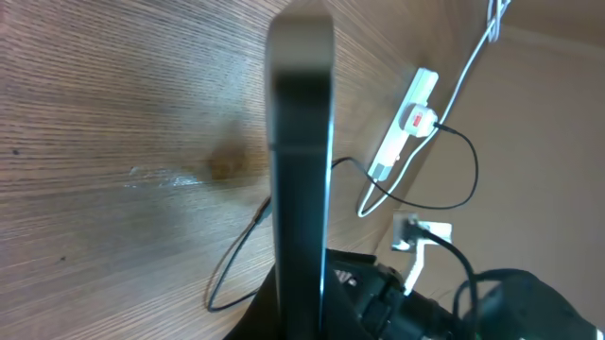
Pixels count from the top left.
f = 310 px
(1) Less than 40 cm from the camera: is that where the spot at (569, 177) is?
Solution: No
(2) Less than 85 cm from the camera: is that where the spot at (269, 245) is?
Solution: Yes
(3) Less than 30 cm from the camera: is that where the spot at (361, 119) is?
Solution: No
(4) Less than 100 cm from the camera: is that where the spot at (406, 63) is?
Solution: Yes
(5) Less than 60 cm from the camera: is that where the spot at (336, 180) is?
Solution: Yes
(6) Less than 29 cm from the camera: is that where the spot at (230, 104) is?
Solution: Yes
